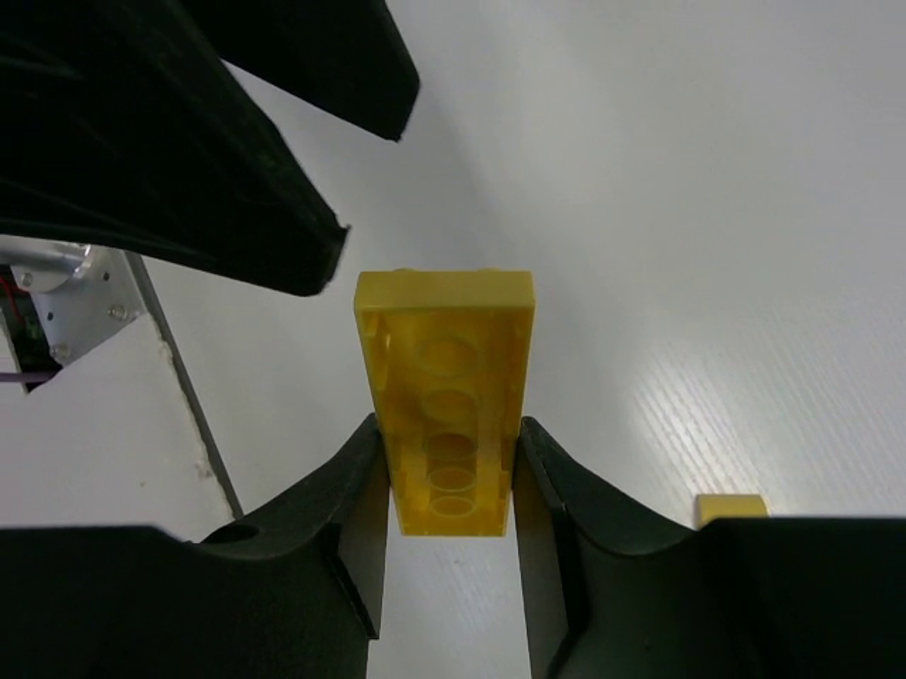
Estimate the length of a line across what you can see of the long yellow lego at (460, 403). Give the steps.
True size ≈ 3.1 cm
Opposite edges: (374, 403), (521, 403)
Size in pixels = 521 - 374 = 147 px
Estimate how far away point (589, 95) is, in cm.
32.6
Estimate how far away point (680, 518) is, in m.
0.302
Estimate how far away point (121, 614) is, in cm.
3.4
